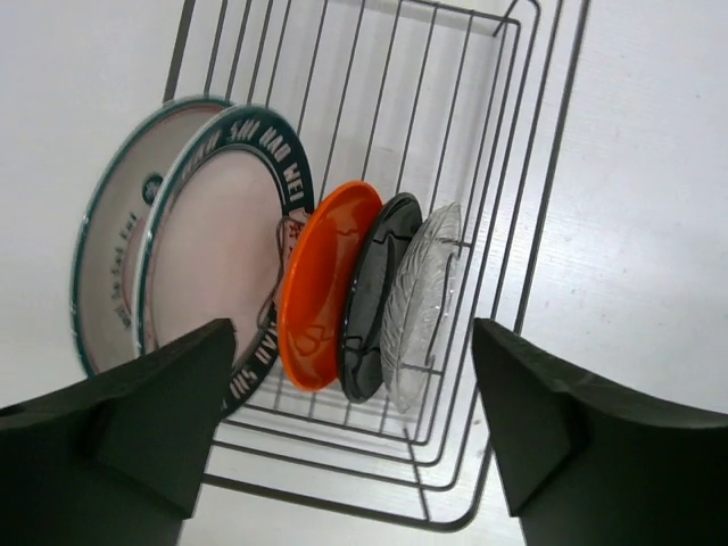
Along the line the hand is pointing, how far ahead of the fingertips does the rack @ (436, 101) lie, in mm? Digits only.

285

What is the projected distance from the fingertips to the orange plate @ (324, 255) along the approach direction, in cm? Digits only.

11.0

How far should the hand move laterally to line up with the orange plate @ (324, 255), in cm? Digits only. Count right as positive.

-2.1

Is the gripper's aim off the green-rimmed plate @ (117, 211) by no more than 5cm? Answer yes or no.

No

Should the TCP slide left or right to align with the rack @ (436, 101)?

right

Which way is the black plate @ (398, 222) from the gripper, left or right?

right

